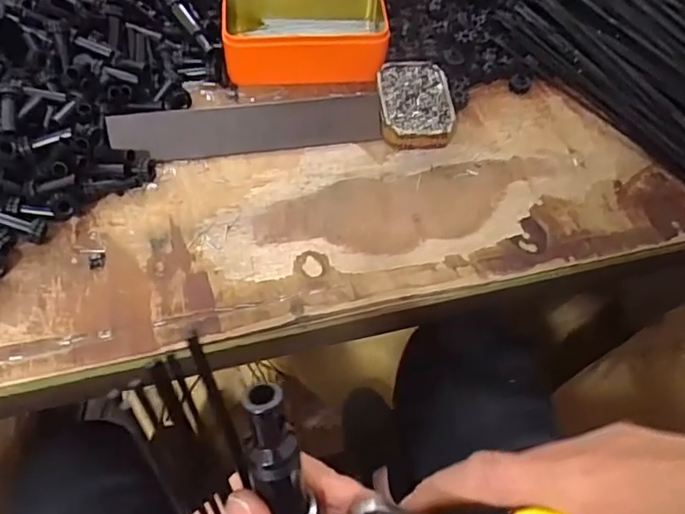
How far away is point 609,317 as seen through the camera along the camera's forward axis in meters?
0.921

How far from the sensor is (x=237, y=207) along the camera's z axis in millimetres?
444

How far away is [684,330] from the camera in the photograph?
0.568 metres

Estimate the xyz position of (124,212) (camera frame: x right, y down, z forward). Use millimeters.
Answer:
(-164, -34, 435)

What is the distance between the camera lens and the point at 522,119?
51.3 cm

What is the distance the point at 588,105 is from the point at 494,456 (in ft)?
1.295

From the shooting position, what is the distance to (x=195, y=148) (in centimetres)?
46.7

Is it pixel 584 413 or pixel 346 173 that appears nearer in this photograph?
pixel 346 173

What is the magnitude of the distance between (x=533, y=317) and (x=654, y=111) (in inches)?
21.66

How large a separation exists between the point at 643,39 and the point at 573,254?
23.0 centimetres

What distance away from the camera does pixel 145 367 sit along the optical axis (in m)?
0.379

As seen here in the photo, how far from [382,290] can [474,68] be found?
237 millimetres

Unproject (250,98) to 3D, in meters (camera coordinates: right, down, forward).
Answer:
(-0.081, -0.139, 0.508)

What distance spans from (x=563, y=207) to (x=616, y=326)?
54.7 cm

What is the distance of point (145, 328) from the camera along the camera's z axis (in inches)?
15.16

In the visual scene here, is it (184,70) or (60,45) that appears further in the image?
(184,70)

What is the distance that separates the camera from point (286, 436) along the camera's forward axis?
0.194 metres

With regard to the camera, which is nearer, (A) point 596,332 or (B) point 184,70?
(B) point 184,70

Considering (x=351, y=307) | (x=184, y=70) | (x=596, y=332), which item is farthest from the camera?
(x=596, y=332)

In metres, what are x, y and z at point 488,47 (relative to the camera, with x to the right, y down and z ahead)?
(0.134, -0.192, 0.530)

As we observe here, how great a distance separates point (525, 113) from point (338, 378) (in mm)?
587

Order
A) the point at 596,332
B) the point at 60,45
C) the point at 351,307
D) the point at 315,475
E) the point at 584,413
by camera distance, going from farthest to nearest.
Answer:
the point at 596,332, the point at 584,413, the point at 60,45, the point at 351,307, the point at 315,475

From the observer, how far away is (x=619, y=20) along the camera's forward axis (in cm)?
52.7
